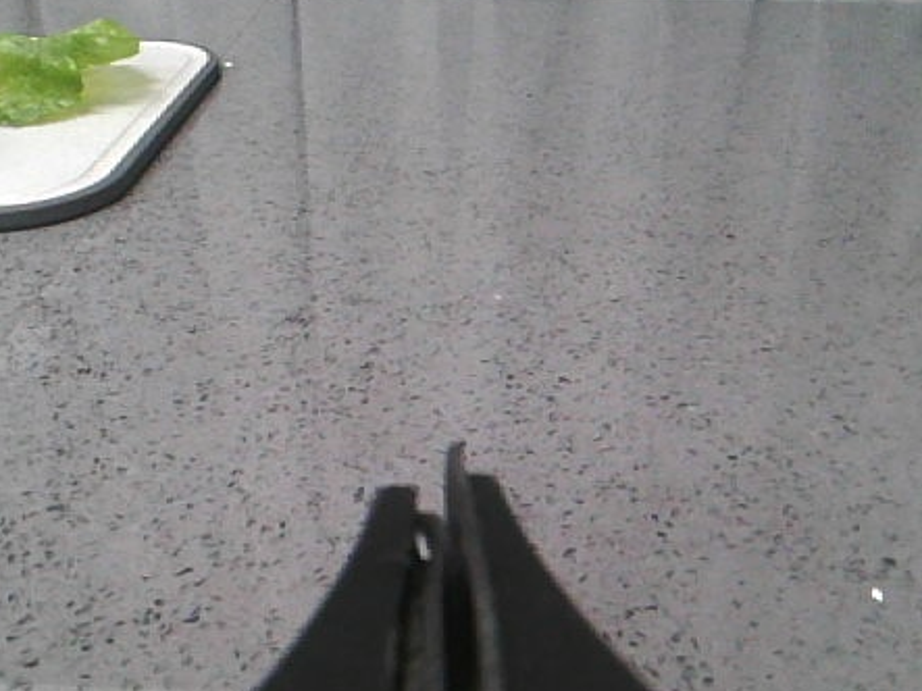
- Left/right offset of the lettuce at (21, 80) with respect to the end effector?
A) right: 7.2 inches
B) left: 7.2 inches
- B)
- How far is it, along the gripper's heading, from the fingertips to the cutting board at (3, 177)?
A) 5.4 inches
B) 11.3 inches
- B)
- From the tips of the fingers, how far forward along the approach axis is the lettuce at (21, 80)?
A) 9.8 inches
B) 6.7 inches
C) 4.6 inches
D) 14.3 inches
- D)
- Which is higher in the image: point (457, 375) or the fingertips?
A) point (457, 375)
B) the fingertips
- A)
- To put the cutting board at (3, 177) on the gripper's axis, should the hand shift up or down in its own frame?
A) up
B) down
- B)
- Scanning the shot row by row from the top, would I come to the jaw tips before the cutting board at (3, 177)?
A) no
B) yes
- A)
